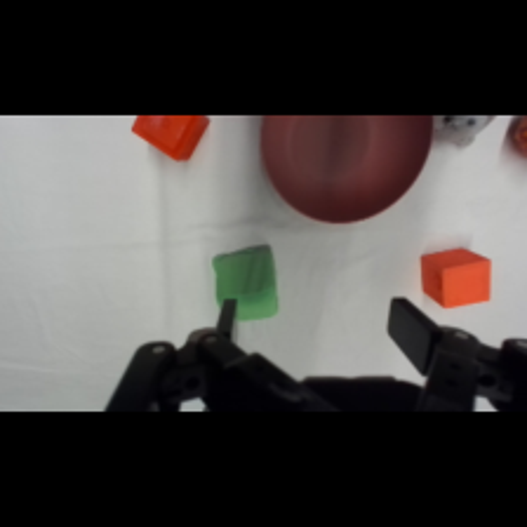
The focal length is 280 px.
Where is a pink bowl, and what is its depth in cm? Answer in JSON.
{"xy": [344, 165], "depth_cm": 34.9}
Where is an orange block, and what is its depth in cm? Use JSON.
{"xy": [172, 132], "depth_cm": 29.7}
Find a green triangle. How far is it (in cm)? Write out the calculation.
Location: (245, 283)
Endpoints: (241, 250), (250, 317)
Apparent size = sqrt((250 - 241)^2 + (317 - 250)^2) = 68 px
True size ≈ 9.2 cm
Distance = focal length * true size / apparent size = 280 * 9.2 / 68 = 37.9 cm
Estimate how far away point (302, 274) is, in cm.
40.1
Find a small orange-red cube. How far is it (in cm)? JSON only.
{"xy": [455, 276], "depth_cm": 34.3}
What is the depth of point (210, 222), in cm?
37.9
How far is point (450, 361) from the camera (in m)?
0.087
